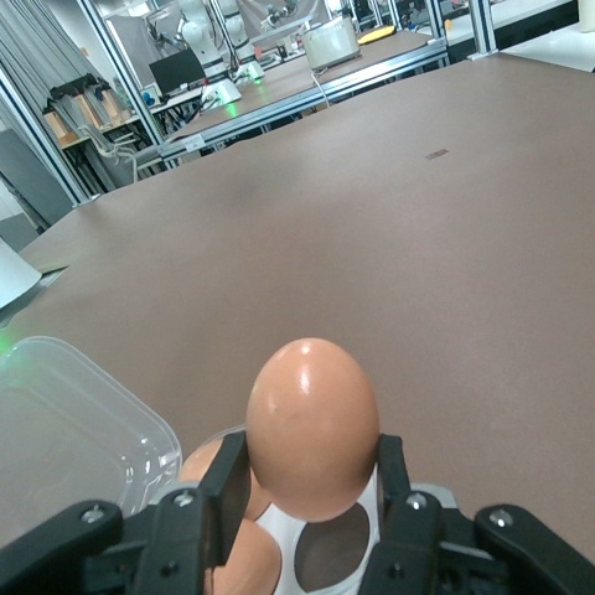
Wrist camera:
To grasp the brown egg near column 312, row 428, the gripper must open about 4 centimetres.
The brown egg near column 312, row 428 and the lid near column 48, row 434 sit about 14 centimetres from each other.
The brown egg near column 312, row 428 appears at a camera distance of 14 centimetres.
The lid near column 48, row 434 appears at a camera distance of 21 centimetres.
